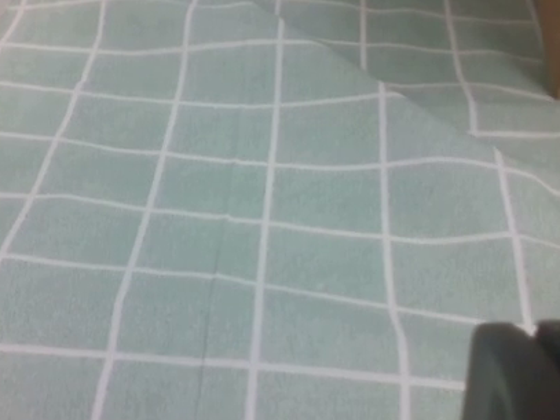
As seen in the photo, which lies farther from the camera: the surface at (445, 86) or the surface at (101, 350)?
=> The surface at (445, 86).
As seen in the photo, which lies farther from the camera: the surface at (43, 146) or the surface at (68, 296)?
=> The surface at (43, 146).
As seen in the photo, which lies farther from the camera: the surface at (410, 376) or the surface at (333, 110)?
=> The surface at (333, 110).
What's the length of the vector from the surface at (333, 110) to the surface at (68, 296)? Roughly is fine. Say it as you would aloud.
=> One hundred fifty-eight millimetres.
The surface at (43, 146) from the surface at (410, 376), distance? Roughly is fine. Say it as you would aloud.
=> One hundred eighty-six millimetres.
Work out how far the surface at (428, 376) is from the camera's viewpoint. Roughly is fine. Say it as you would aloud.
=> Two hundred seventy-six millimetres.
